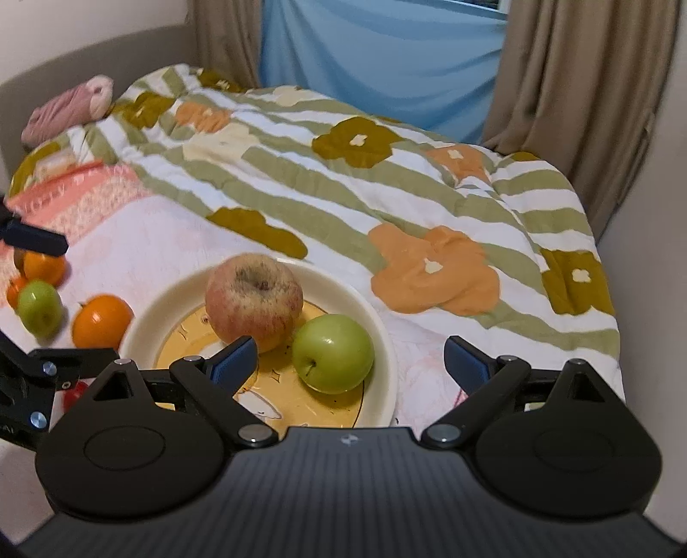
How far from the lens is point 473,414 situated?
0.063 metres

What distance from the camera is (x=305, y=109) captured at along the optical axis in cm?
104.8

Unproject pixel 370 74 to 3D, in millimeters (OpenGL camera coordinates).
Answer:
(100, 851, -1253)

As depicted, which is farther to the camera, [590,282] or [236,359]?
[590,282]

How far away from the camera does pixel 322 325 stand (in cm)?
20.4

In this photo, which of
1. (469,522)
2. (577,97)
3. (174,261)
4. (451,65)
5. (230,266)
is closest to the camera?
(469,522)

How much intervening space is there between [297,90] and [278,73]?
40.8cm

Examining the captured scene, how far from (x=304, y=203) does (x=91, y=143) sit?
0.809m

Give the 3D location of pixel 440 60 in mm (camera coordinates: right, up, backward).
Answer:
(383, 847, -1097)

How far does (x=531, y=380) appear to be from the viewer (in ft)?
0.258

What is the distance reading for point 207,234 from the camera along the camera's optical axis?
0.337m

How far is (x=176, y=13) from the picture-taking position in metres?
1.114

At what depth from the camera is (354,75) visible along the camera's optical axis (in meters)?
1.284

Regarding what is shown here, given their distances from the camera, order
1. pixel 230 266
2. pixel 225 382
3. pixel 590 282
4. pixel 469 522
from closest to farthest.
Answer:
pixel 469 522 < pixel 225 382 < pixel 230 266 < pixel 590 282

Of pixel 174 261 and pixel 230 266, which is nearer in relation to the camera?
pixel 230 266

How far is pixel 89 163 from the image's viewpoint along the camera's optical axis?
40.0cm

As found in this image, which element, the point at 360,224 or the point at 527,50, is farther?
the point at 527,50

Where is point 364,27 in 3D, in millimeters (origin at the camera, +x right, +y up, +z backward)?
(72, 1036, -1123)

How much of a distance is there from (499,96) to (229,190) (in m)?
0.956

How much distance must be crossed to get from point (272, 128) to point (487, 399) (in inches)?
40.69

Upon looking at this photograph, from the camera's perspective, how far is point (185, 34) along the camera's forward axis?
1.175 m

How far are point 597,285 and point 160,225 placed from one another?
0.815 meters

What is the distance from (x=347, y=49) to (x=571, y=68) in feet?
3.126
